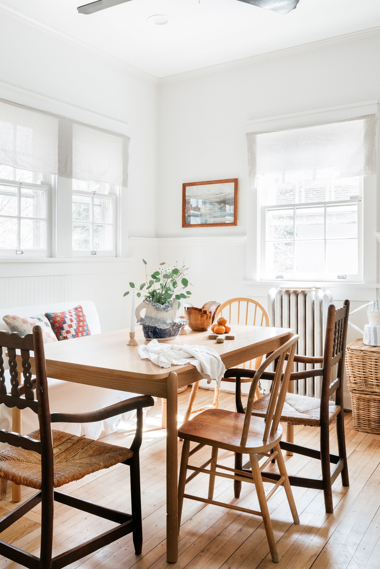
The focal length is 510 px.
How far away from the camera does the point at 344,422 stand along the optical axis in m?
3.48

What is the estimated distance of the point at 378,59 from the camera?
404 cm

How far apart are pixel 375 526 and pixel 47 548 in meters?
1.49

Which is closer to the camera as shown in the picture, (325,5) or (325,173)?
(325,5)

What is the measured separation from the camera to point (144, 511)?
8.10 feet

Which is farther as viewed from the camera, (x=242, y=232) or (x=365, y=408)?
(x=242, y=232)

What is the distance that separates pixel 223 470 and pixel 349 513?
2.33 ft

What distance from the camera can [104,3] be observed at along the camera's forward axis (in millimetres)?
2654

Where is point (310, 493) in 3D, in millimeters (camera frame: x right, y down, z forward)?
(626, 1091, 2734)

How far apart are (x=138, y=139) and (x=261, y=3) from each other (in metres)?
2.34

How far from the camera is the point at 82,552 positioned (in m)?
1.78

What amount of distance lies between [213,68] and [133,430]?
3.31 meters

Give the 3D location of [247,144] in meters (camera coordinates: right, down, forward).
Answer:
(0.51, -1.25, 4.62)

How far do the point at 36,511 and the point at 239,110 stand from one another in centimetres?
370

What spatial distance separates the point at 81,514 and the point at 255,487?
0.83 m

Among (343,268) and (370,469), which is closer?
(370,469)

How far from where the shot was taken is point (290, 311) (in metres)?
4.15

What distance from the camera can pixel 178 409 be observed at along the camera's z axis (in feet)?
14.0

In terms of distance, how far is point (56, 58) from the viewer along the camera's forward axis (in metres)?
3.98

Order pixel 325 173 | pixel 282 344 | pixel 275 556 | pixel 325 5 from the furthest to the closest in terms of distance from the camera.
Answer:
pixel 325 173 → pixel 325 5 → pixel 282 344 → pixel 275 556

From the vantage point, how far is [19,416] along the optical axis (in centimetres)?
249

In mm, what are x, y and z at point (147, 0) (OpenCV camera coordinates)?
(-289, -1935, 3472)

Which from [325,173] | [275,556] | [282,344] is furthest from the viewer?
[325,173]
